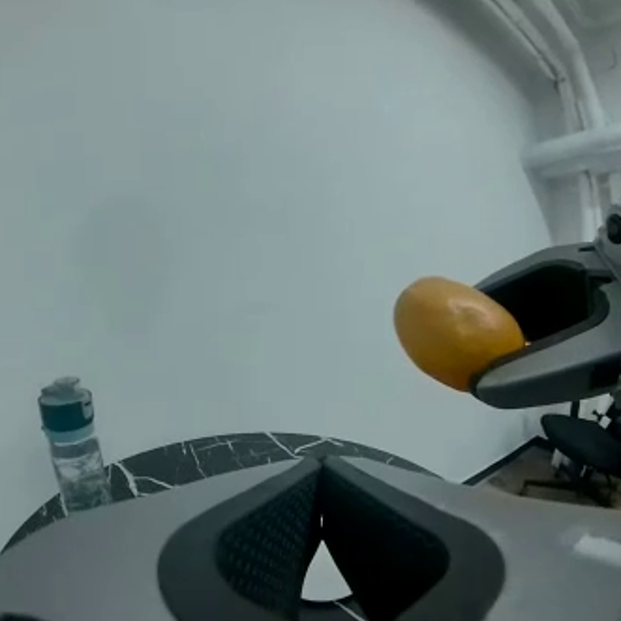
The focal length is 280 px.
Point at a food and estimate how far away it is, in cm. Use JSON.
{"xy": [458, 331], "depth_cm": 14.2}
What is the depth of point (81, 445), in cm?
27.3
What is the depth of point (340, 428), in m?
0.898
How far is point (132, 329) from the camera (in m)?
0.602
